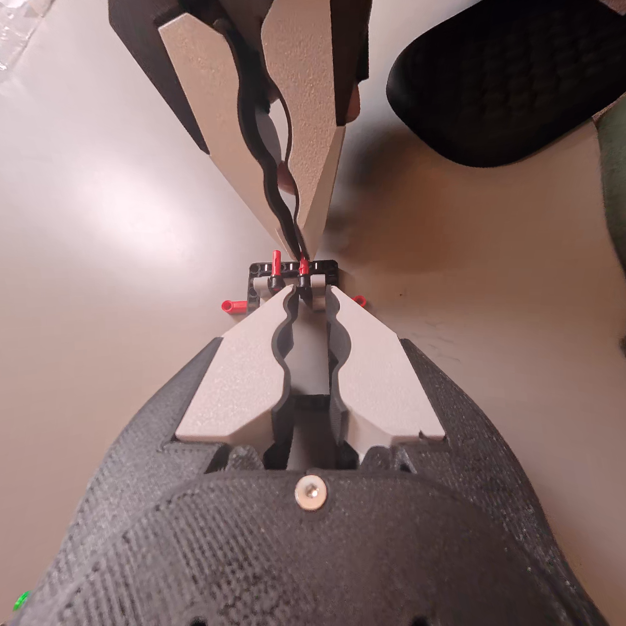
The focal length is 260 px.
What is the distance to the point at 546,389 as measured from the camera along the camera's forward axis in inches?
5.67

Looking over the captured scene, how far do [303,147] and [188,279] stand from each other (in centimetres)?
11.3

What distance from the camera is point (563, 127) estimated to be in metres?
0.183

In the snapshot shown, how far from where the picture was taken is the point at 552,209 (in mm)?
175

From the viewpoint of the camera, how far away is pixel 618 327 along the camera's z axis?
0.496ft

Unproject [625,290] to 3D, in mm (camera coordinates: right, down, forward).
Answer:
(187, -13, 157)

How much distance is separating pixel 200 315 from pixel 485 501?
0.161 m

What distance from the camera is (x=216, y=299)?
170 millimetres

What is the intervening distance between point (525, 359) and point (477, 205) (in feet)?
0.342

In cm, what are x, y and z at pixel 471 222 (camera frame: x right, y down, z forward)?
(10.6, -6.0, 17.6)

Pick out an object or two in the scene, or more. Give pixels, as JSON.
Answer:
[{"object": "black mesh seat", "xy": [508, 74]}]

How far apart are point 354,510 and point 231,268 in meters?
0.157

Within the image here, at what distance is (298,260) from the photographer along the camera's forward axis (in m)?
0.151

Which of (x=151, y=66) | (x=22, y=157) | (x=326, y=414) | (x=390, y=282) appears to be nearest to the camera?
(x=151, y=66)

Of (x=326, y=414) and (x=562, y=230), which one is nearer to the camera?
(x=326, y=414)

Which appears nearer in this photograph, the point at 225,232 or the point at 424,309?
the point at 424,309

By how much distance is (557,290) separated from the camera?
160 millimetres

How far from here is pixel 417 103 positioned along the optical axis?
19.0 centimetres
